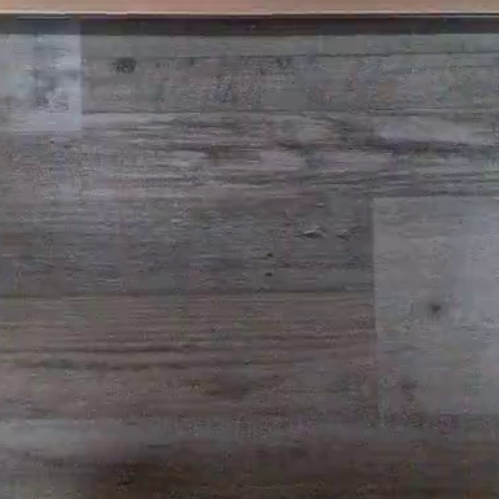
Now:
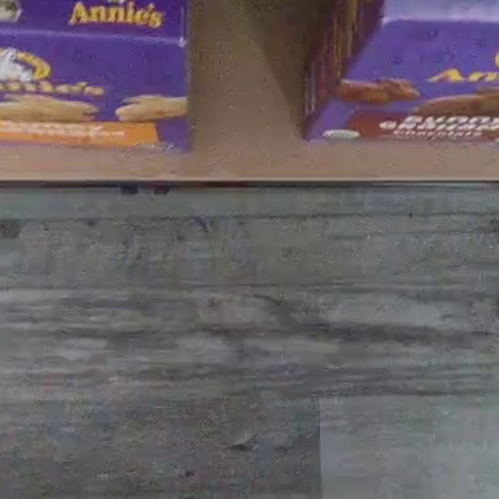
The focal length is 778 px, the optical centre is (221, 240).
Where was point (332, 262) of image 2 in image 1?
[384, 91]
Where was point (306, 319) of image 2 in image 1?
[363, 136]
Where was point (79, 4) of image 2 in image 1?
out of view
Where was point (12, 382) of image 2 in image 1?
[132, 184]
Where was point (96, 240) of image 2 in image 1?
[196, 74]
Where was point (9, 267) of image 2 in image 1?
[128, 95]
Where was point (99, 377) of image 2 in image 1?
[199, 181]
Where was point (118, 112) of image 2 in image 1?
out of view
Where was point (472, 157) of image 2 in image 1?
out of view
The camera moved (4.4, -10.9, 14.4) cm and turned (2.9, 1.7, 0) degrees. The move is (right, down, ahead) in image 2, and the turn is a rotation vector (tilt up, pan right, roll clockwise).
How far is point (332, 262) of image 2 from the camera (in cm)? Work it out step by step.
Same point in image 1: (384, 91)
Lens distortion: small
With the camera's turn undone = (384, 91) rotated by (-2.9, -1.7, 0) degrees = (359, 132)
Disparity in y = 132 − 262 = -130 px
Pixels from centre = 132 − 240 = -108 px
Depth = (focal length × move down − pixels from centre × move ahead) / disparity = (778 × (-10.9) − (-108) × 14.4) / (-130) = (-8480.2 − (-1555.2)) / (-130) = -6925 / (-130) = 53.3 cm
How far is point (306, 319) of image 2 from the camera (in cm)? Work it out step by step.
Same point in image 1: (363, 136)
Lens distortion: small
With the camera's turn undone = (363, 136) rotated by (-2.9, -1.7, 0) degrees = (339, 176)
Disparity in y = 176 − 319 = -143 px
Pixels from centre = 176 − 240 = -64 px
Depth = (focal length × move down − pixels from centre × move ahead) / disparity = (778 × (-10.9) − (-64) × 14.4) / (-143) = (-8480.2 − (-921.6)) / (-143) = -7558.6 / (-143) = 52.9 cm
